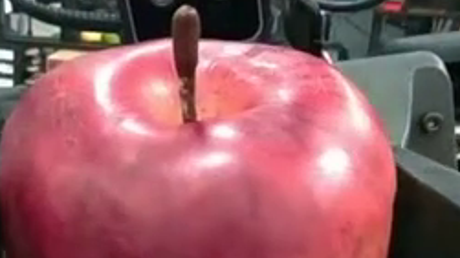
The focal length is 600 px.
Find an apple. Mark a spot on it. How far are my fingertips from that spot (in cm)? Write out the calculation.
Where the fingertips would meet: at (207, 180), depth ≈ 10.9 cm
Apple: at (195, 182), depth ≈ 7.6 cm
Ahead = object depth - fingertip depth = 7.6 - 10.9 = -3.3 cm
Right of the fingertips ≈ -0.5 cm
Down from the fingertips ≈ -0.5 cm
Total distance = sqrt(ahead^2 + right^2 + down^2) = sqrt((-3.3)^2 + (-0.5)^2 + (-0.5)^2) = 3.4 cm
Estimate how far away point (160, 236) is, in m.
0.074
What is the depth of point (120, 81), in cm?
9.5
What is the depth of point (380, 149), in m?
0.089
